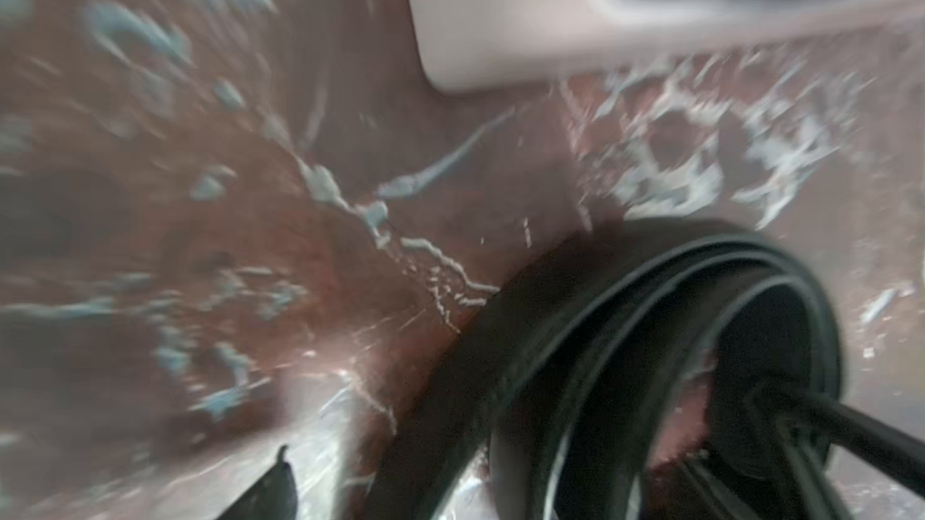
(1) The belt seen at column 560, row 379: how far in front of the fingers, along the direction the hand points? Report lengths in centimeters. Reply in plain English.
Solution: About 1.9 centimeters.
(2) Give the lateral move that would center the gripper on the belt seen at column 560, row 379. Report lengths in centimeters. Reply in plain English.
Solution: It comes to 2.0 centimeters right.
(3) How much up-down offset separates the belt seen at column 560, row 379 from the TCP's approach line in the tool frame? Report lengths in centimeters. Reply in plain English.
Solution: 0.9 centimeters up.
